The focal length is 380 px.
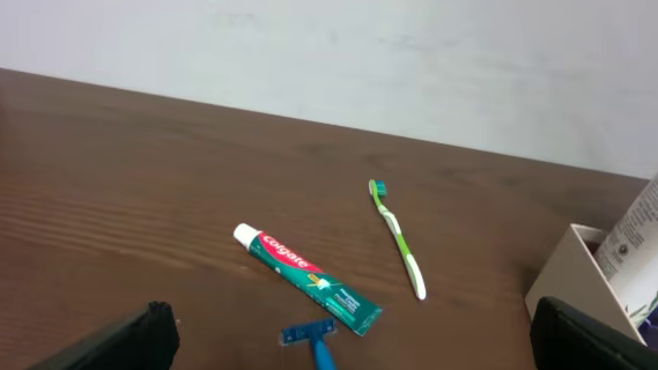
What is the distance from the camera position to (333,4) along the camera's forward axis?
519mm

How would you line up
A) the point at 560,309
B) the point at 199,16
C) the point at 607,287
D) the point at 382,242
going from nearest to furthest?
the point at 560,309
the point at 607,287
the point at 382,242
the point at 199,16

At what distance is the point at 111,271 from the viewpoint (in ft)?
1.01

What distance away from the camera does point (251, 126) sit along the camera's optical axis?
569 millimetres

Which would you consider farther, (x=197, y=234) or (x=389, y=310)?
(x=197, y=234)

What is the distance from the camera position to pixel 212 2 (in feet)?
1.75

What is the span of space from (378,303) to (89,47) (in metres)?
0.58

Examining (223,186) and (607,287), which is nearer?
(607,287)

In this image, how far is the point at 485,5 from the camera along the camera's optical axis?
1.644ft

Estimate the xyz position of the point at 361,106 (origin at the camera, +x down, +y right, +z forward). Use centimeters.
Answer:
(-12.4, 5.2, 59.6)

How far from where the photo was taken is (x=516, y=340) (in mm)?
301

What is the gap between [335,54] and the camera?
556 mm

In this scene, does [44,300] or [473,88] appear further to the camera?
[473,88]

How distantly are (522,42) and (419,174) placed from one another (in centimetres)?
24.2

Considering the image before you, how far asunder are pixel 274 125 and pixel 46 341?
1.307 ft

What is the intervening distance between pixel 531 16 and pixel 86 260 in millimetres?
592

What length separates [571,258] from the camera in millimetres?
276

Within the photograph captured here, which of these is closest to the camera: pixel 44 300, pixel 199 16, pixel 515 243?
pixel 44 300

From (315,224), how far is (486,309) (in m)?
0.18

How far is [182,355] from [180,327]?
0.89 inches

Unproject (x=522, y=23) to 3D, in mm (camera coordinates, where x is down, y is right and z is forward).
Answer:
(-225, 270, 509)

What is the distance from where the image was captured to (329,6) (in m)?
0.52

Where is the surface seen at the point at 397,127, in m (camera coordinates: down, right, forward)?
(-0.093, 0.112, 0.609)
